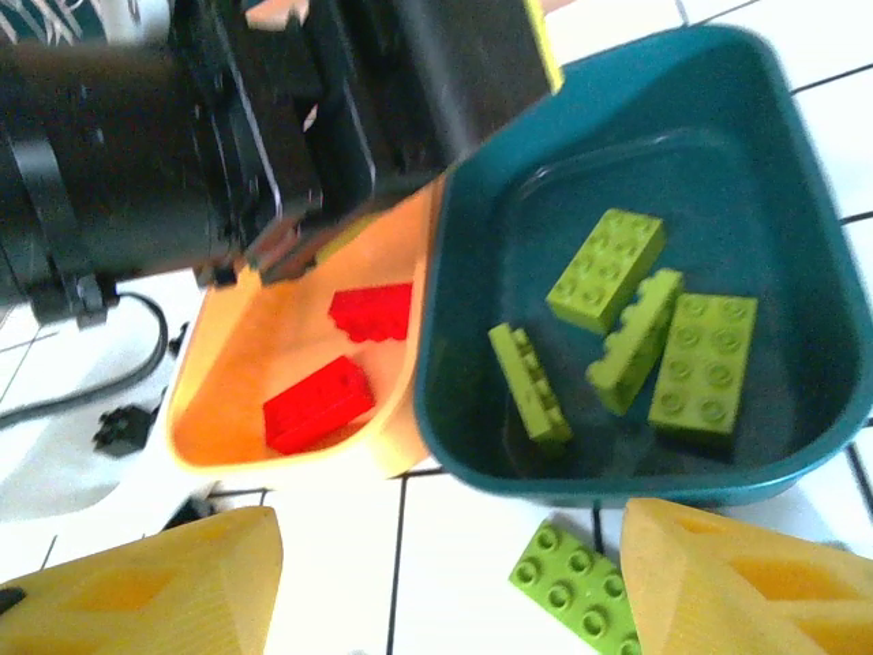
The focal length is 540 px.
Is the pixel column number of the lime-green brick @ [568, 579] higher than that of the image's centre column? yes
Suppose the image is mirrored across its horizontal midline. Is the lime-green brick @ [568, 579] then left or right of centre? right
